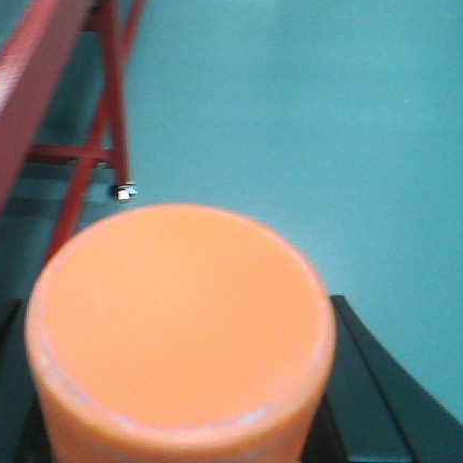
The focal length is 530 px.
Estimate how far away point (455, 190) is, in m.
1.543
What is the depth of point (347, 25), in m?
2.084
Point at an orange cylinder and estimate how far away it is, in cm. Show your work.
Pixel: (180, 313)
Opposite edges: (25, 333), (335, 333)
Size in the image = 335 - 25 = 310 px
Actual size ≈ 5.0 cm
Depth = focal length × actual size / size in the image = 530 × 5.0 / 310 = 8.5 cm
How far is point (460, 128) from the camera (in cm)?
175.1
